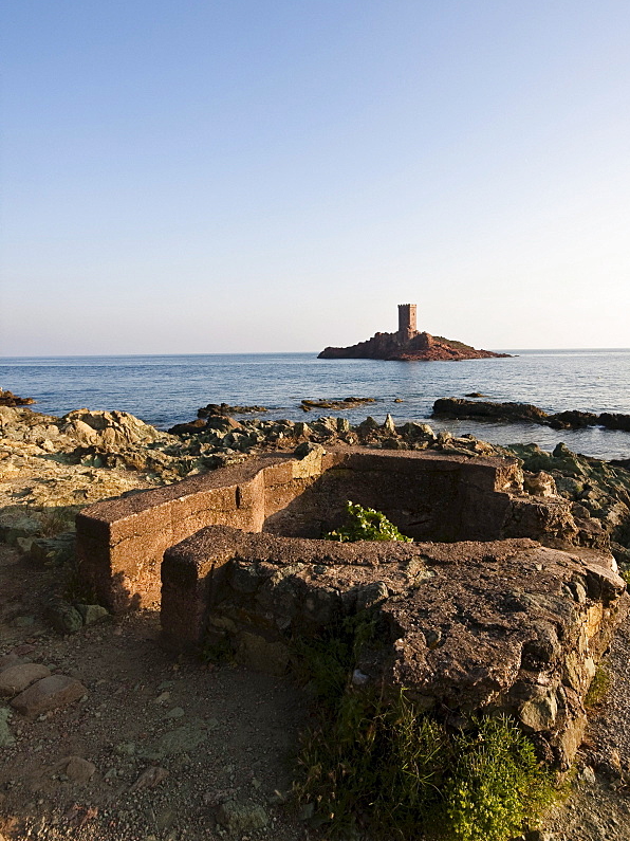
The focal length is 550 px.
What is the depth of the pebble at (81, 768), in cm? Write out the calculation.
Endpoints: (63, 770), (96, 770)
Actual size ≈ 21.5 cm
Size in pixels = 96 - 63 = 33 px
Distance = focal length · actual size / size in pixels = 550 · 21.5 / 33 = 358.3 cm
